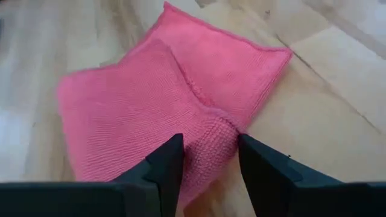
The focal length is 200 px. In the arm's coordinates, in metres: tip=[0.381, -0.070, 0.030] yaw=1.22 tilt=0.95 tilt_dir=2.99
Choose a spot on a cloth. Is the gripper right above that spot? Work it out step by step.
Cloth: pixel (150, 90)
Where the gripper would land: (212, 144)
Gap right in the image ≈ -0.055 m
Gap up in the image ≈ 0.062 m
Image right, in the arm's axes = (cos(yaw), sin(yaw)) = (cos(1.22), sin(1.22)) = (0.344, 0.939)
Image up, in the arm's axes = (-sin(yaw), cos(yaw)) = (-0.939, 0.344)
Move = gap right · image right + gap up · image up = -0.055 · (0.344, 0.939) + 0.062 · (-0.939, 0.344) = (-0.077, -0.030) m
New position = tip + move = (0.381, -0.070) + (-0.077, -0.030) = (0.304, -0.100) m
Distance to move = √((-0.077)² + (-0.030)²) = 0.083 m
Lined up (within 0.02 m)? 0.083 ≥ 0.02, so no
